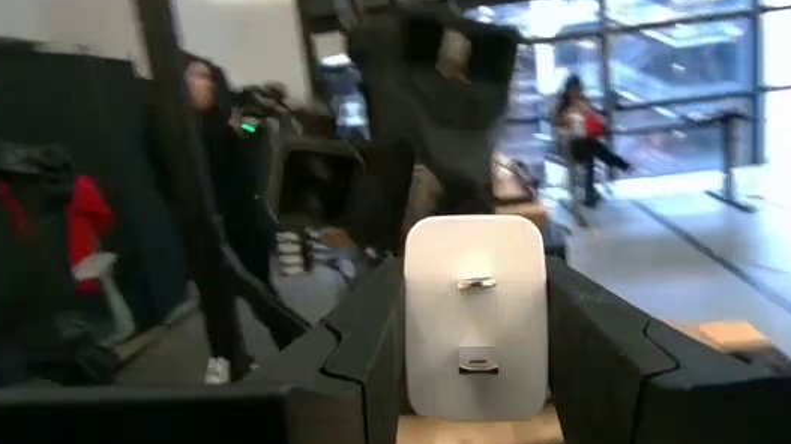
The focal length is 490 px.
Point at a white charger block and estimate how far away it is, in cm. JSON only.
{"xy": [475, 315], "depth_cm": 9.5}
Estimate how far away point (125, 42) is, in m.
3.126
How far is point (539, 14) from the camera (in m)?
4.016
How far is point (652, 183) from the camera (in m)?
4.194
